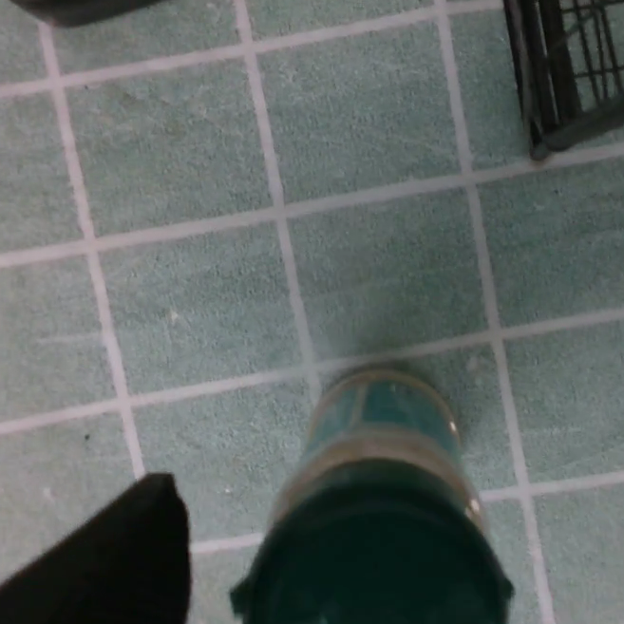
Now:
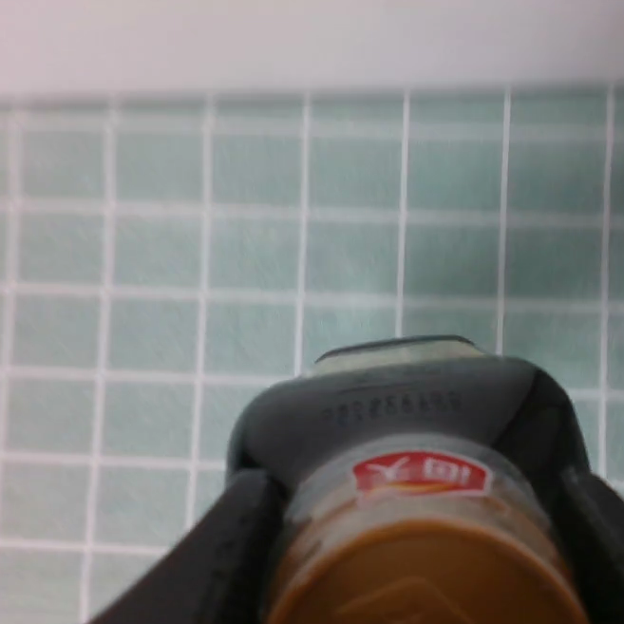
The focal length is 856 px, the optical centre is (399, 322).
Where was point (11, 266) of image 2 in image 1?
out of view
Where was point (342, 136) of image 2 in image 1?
out of view
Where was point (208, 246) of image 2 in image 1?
out of view
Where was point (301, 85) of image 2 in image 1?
out of view
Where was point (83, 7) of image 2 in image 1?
out of view
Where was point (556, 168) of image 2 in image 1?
out of view
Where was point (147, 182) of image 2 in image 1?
out of view
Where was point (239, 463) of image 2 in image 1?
on the gripper
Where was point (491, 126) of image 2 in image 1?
out of view
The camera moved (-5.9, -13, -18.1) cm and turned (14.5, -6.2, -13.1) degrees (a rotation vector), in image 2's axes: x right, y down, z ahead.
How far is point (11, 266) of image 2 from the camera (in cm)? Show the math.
Same point in image 1: out of view, so can't triangulate
Depth: about 44.9 cm
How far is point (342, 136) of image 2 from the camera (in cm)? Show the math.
Same point in image 1: out of view, so can't triangulate
Depth: about 44.1 cm
